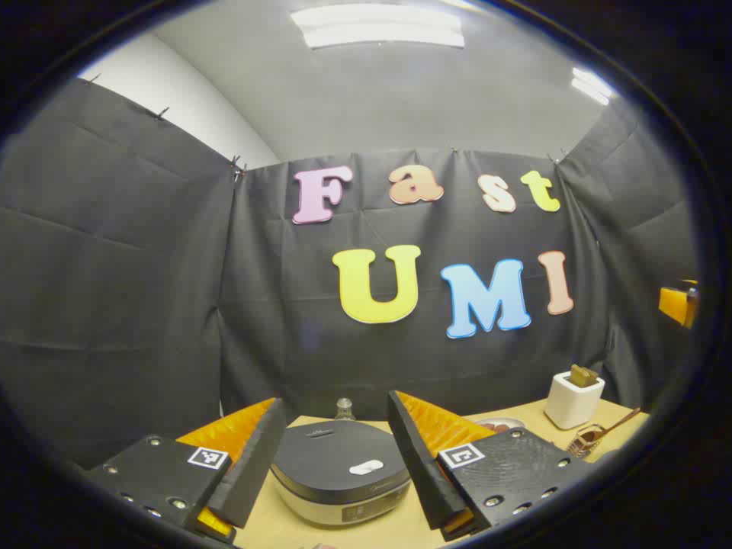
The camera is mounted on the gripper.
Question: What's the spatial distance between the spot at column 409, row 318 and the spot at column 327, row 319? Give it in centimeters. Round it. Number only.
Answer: 32

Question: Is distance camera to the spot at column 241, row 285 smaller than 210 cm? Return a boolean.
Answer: True

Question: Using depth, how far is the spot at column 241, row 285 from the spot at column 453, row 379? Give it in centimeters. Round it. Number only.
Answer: 100

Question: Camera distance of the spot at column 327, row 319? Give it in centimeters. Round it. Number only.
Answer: 93

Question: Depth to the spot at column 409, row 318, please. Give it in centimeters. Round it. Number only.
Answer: 91

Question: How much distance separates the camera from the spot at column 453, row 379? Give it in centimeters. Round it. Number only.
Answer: 82

